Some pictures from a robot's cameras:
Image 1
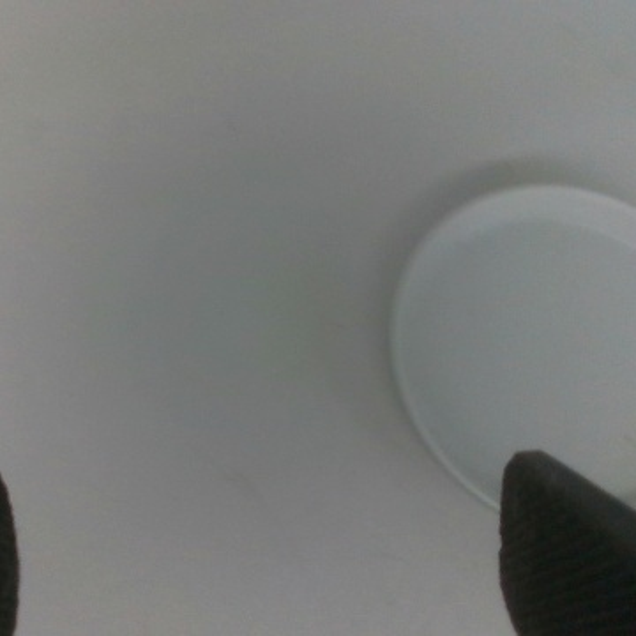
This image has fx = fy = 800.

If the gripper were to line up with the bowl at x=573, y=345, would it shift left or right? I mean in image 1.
right

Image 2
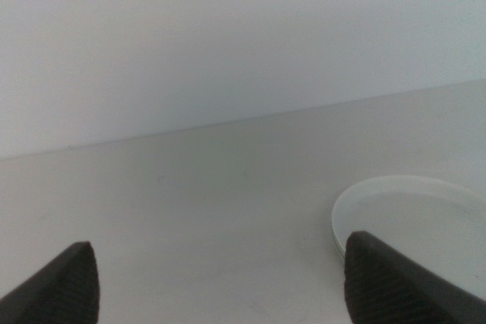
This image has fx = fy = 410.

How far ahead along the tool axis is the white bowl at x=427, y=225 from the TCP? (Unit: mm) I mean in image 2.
310

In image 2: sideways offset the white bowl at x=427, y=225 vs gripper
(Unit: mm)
right by 243

